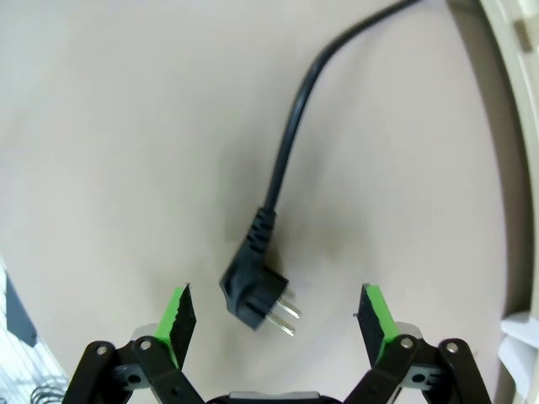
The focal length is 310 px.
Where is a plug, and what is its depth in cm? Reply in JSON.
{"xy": [253, 288], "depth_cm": 16.4}
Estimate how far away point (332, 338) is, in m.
0.203
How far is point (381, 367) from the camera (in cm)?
8.0
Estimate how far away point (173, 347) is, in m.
0.099
